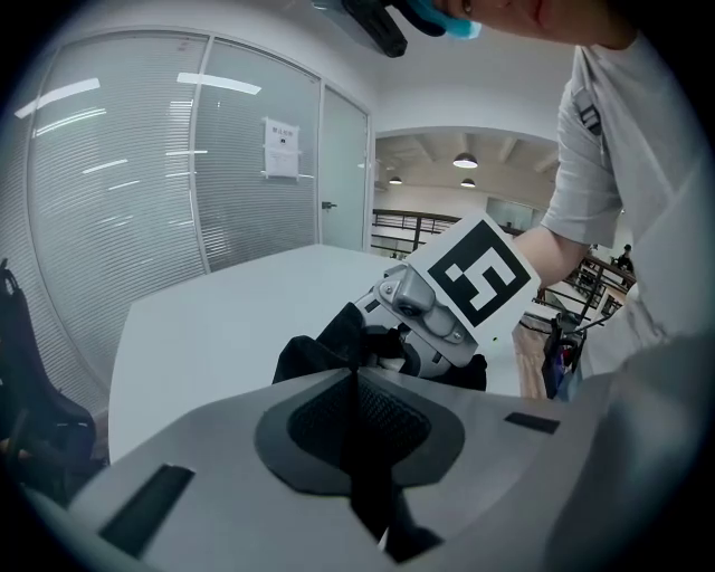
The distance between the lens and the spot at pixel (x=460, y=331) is 5 inches.
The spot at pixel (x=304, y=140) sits 44 inches from the camera.
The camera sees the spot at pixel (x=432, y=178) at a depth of 151 inches.
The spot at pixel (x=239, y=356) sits 10 inches from the camera.
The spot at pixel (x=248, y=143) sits 33 inches from the camera.
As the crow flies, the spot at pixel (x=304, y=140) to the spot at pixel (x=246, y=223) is 34 inches.
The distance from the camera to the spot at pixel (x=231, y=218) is 37 inches.
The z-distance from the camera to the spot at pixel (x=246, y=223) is 41 inches.
